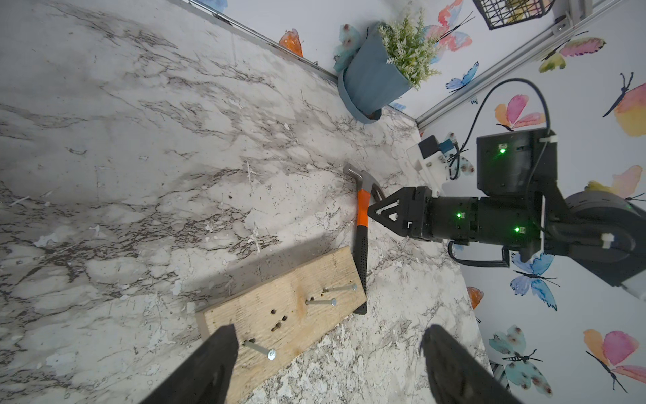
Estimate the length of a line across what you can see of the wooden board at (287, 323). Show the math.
True span ≈ 8.4 cm
Edge pixels: (266, 280), (301, 353)
Apparent span = sqrt((301 - 266)^2 + (353 - 280)^2) = 81 px
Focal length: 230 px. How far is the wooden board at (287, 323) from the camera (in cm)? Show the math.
Distance = focal length * true span / apparent span = 230 * 8.4 / 81 = 23.9 cm
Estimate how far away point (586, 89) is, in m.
0.504
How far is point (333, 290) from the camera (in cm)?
28.0
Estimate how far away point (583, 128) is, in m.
0.509
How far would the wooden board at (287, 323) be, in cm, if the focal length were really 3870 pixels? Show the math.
Distance = focal length * true span / apparent span = 3870 * 8.4 / 81 = 401.3 cm
